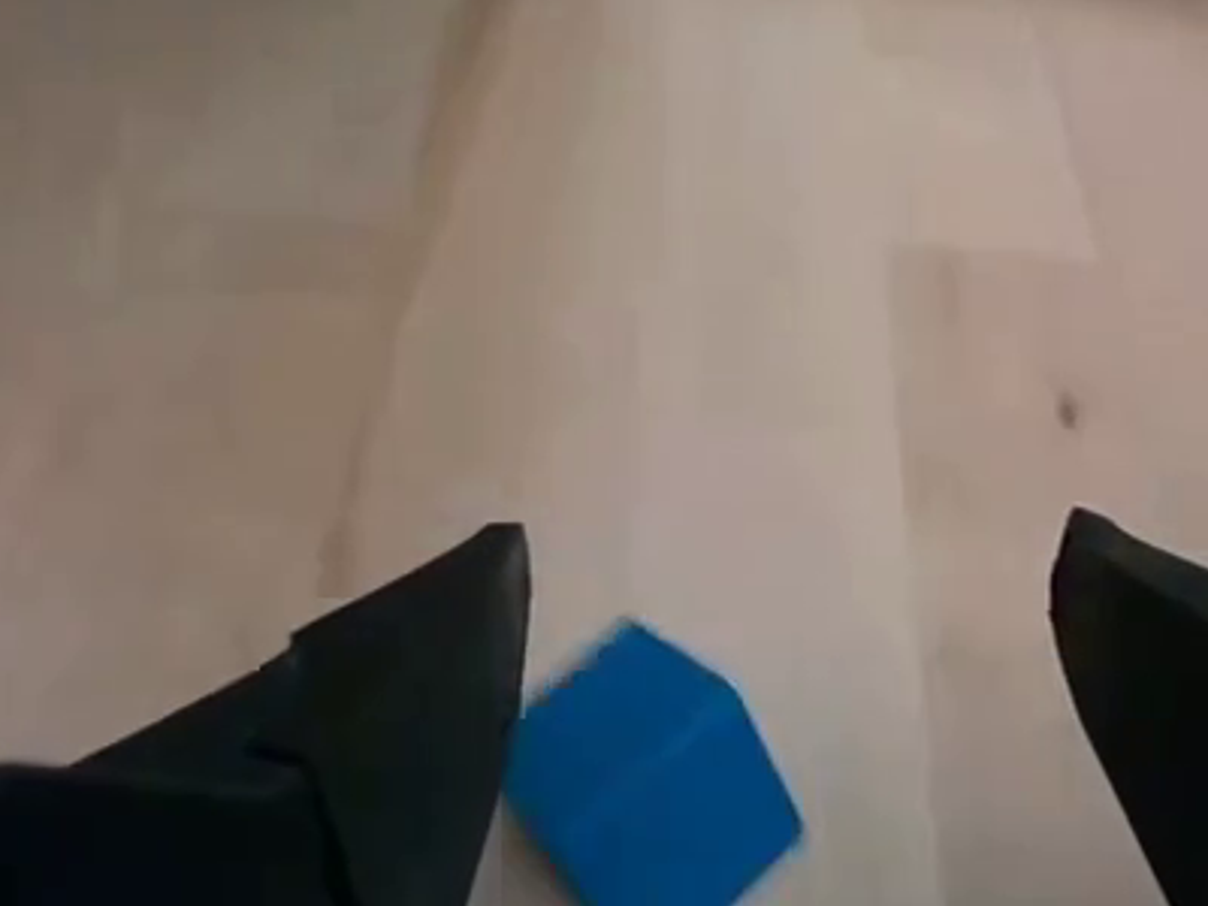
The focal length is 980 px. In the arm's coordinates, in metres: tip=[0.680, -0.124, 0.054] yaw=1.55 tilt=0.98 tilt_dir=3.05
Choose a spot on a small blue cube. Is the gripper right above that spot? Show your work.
Small blue cube: at (647, 777)
Spot straight below the gripper: (730, 698)
Offset right in the picture ≈ -0.014 m
Offset up in the picture ≈ -0.016 m
Picture right, in the arm's axes = (cos(yaw), sin(yaw)) = (cos(1.55), sin(1.55)) = (0.021, 1.000)
Picture up, in the arm's axes = (-sin(yaw), cos(yaw)) = (-1.000, 0.021)
Move = offset right × picture right + offset up × picture up = -0.014 × (0.021, 1.000) + (-0.016) × (-1.000, 0.021) = (0.016, -0.014) m
Target = tip + move = (0.680, -0.124) + (0.016, -0.014) = (0.696, -0.138) m
Distance to move = √(0.016² + (-0.014)²) = 0.021 m
Lined up (within 0.02 m)? 0.021 ≥ 0.02, so no
